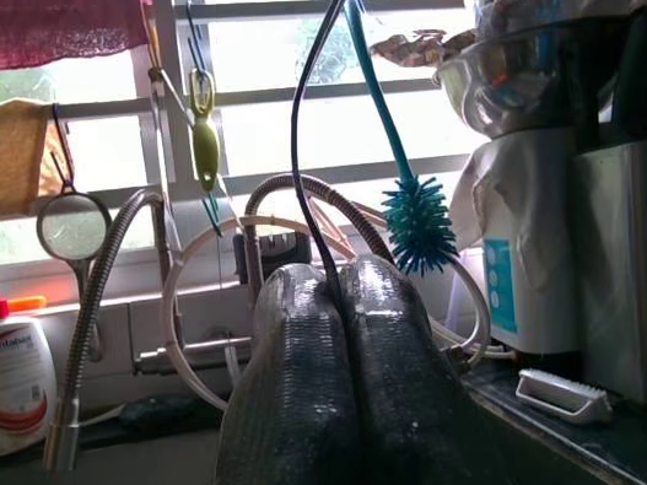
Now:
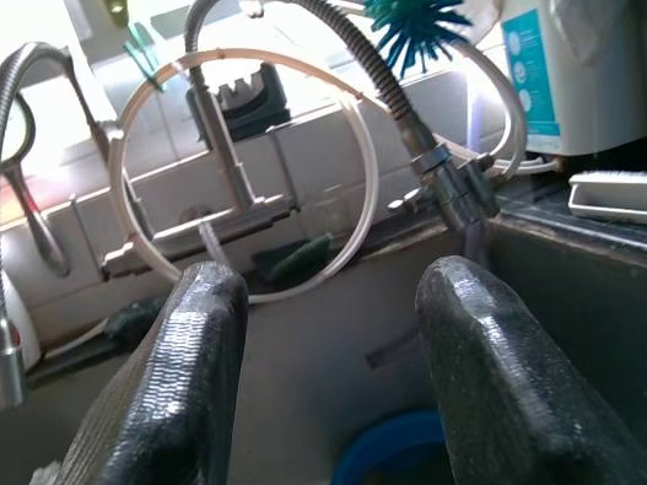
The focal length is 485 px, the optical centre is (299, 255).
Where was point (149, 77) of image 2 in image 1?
[214, 226]
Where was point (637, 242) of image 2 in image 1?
[559, 435]
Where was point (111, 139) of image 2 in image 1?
[173, 264]
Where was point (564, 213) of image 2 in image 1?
[512, 397]
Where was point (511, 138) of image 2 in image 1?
[478, 334]
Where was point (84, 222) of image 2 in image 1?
[132, 322]
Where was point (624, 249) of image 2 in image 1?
[550, 439]
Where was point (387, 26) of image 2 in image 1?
[401, 242]
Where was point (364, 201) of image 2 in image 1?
hidden
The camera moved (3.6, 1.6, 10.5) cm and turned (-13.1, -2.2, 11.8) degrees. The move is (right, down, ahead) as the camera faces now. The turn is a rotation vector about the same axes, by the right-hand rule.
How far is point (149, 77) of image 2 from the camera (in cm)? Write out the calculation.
In image 1: (214, 226)
Lens distortion: small
Corrected for the turn = (214, 226) rotated by (13.1, 2.2, -11.8) degrees = (214, 130)
Disparity in x = 214 - 149 = 65 px
Pixels from centre = 214 - 299 = -85 px
Depth = (focal length · move right - pixels from centre · move ahead) / disparity = (485 · 3.6 - (-85) · 10.5) / 65 = (1746 - (-892.5)) / 65 = 2638.5 / 65 = 40.6 cm
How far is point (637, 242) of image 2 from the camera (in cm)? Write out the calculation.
In image 1: (559, 435)
Lens distortion: small
Corrected for the turn = (559, 435) rotated by (13.1, 2.2, -11.8) degrees = (591, 264)
Disparity in x = 591 - 637 = -46 px
Pixels from centre = 591 - 299 = 292 px
Depth = (focal length · move right - pixels from centre · move ahead) / disparity = (485 · 3.6 - 292 · 10.5) / (-46) = (1746 - 3066) / (-46) = -1320 / (-46) = 28.7 cm
